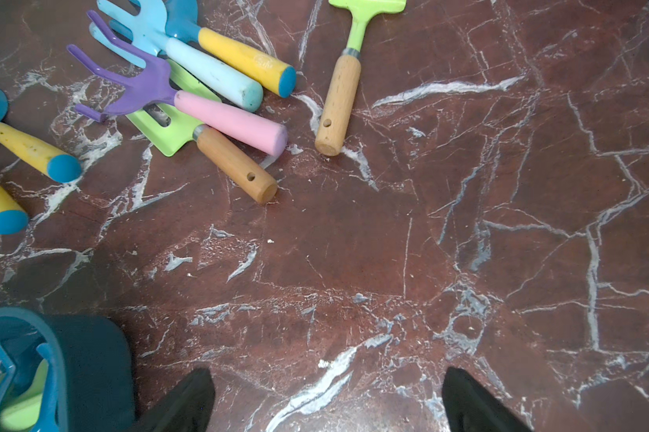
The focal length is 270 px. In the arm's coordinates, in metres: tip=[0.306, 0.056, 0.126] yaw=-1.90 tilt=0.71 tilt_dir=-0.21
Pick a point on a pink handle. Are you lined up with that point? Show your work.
Pink handle: at (263, 133)
Spot straight below the gripper: (342, 338)
Offset right in the image ≈ -0.063 m
Offset up in the image ≈ 0.151 m
Image right, in the arm's axes = (cos(yaw), sin(yaw)) = (cos(-1.90), sin(-1.90)) = (-0.323, -0.946)
Image up, in the arm's axes = (-sin(yaw), cos(yaw)) = (0.946, -0.323)
Move = offset right * image right + offset up * image up = -0.063 * (-0.323, -0.946) + 0.151 * (0.946, -0.323) = (0.163, 0.011) m
New position = tip + move = (0.306, 0.056) + (0.163, 0.011) = (0.469, 0.067) m
Length of the move = sqrt(0.163^2 + 0.011^2) = 0.163 m
Lined up (within 0.02 m)? 0.163 >= 0.02, so no
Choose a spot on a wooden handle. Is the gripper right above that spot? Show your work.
Wooden handle: at (341, 91)
Spot straight below the gripper: (342, 338)
Offset right in the image ≈ 0.002 m
Offset up in the image ≈ 0.185 m
Image right, in the arm's axes = (cos(yaw), sin(yaw)) = (cos(-1.90), sin(-1.90)) = (-0.323, -0.946)
Image up, in the arm's axes = (-sin(yaw), cos(yaw)) = (0.946, -0.323)
Move = offset right * image right + offset up * image up = 0.002 * (-0.323, -0.946) + 0.185 * (0.946, -0.323) = (0.174, -0.062) m
New position = tip + move = (0.306, 0.056) + (0.174, -0.062) = (0.480, -0.006) m
Length of the move = sqrt(0.174^2 + (-0.062)^2) = 0.185 m
Lined up (within 0.02 m)? 0.185 >= 0.02, so no
